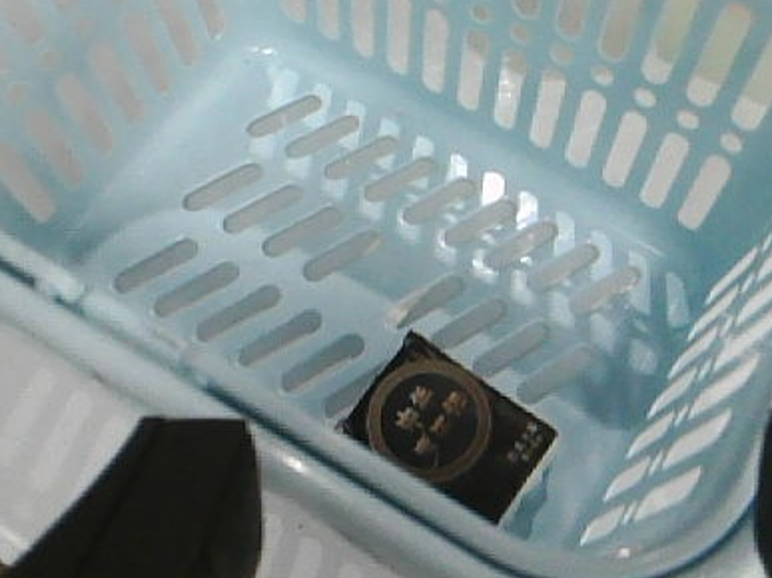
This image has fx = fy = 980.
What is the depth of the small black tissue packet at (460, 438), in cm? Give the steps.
Real size ≈ 7.1 cm
Edge pixels: (375, 379), (527, 484)
Size in pixels = √((527 − 375)² + (484 − 379)²) = 185 px
Distance from the camera = focal length × real size / size in pixels = 980 × 7.1 / 185 = 37.6 cm
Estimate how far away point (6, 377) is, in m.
0.412
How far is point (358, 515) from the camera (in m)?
0.218
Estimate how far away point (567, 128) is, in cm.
42.6
